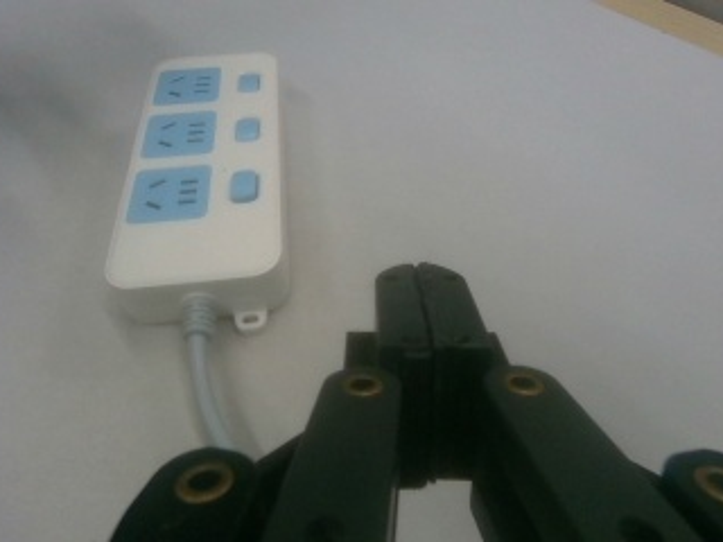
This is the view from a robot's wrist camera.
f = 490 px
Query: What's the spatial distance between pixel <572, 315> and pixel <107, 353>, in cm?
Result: ~19.9 cm.
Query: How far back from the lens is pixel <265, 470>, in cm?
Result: ~6.4 cm.
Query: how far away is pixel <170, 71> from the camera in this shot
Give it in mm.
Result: ~276 mm.
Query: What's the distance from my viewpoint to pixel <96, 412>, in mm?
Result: ~189 mm.
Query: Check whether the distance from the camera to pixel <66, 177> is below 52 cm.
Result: Yes.
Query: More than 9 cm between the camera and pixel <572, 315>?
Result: Yes.
